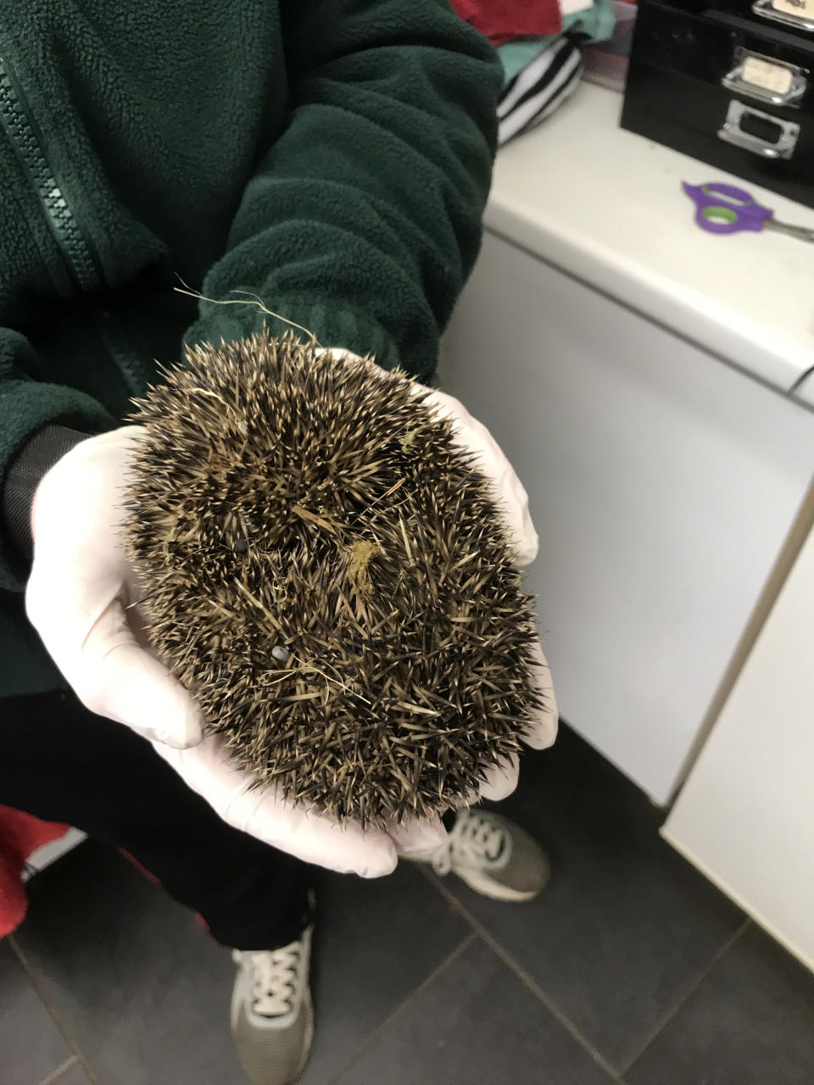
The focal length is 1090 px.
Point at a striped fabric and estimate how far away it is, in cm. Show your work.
Pixel: (538, 89)
Endpoints: (497, 140), (576, 46)
Span in pixels = sqrt((576 - 497)^2 + (140 - 46)^2) = 123 px
Real span ≈ 9.4 cm
Depth = focal length * real span / span in pixels = 1090 * 9.4 / 123 = 83.3 cm
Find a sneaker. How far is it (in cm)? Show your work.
Pixel: (493, 856)
Endpoints: (448, 837), (547, 880)
Span in pixels = sqrt((547 - 448)^2 + (880 - 837)^2) = 108 px
Real span ≈ 10.9 cm
Depth = focal length * real span / span in pixels = 1090 * 10.9 / 108 = 110.0 cm
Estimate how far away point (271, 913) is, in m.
0.938
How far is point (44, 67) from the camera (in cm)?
58.7
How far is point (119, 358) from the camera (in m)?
0.679
